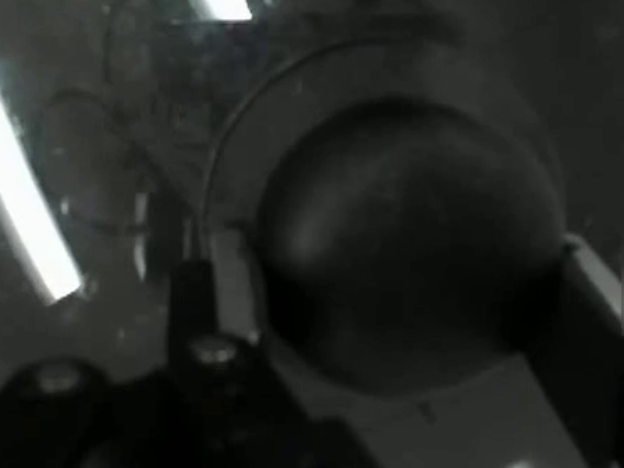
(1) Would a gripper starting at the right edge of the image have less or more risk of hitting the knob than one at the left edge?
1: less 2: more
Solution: 2: more
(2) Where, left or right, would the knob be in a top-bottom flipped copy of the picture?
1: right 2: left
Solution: 1: right
